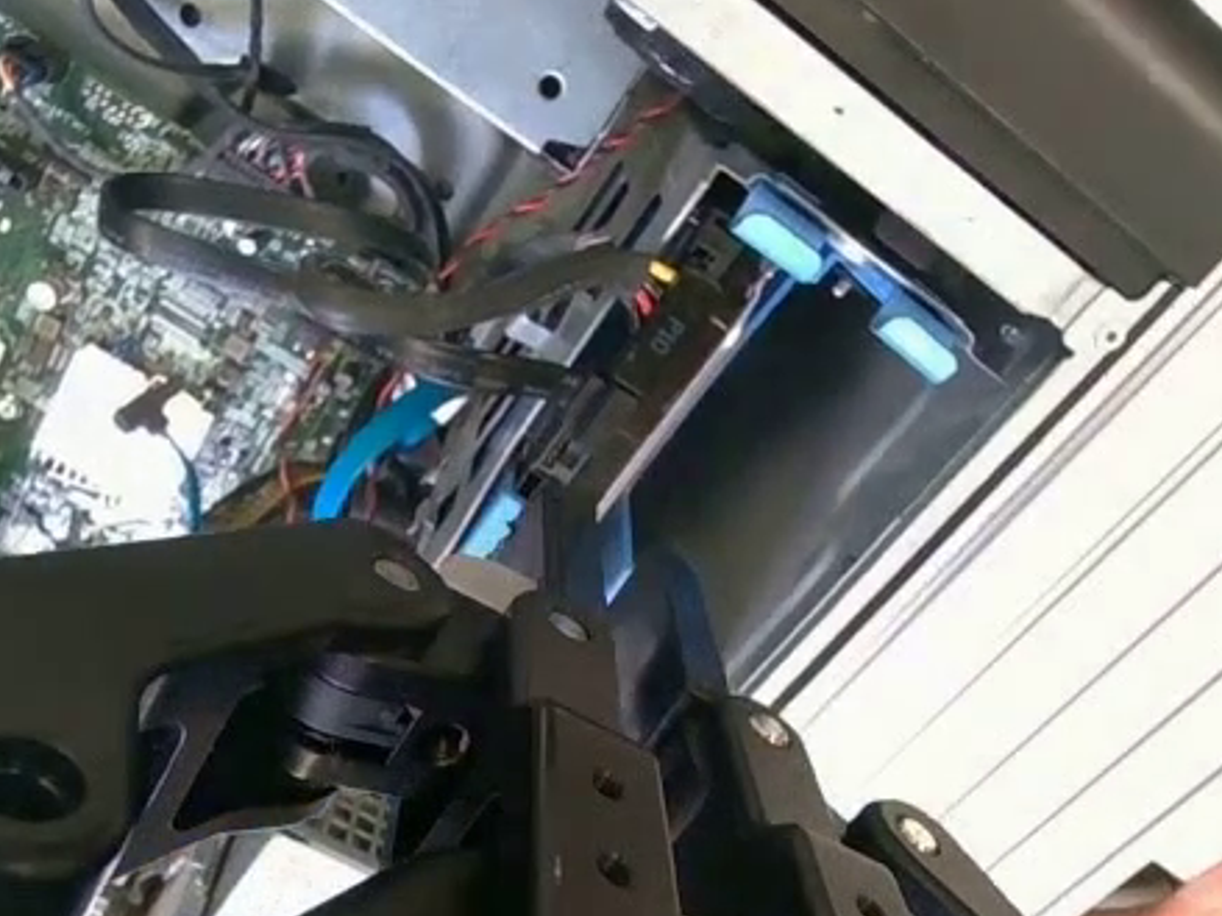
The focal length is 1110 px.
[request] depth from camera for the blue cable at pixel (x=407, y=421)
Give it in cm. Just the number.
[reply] 25.6
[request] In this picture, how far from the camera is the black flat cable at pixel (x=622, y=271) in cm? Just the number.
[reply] 19.0
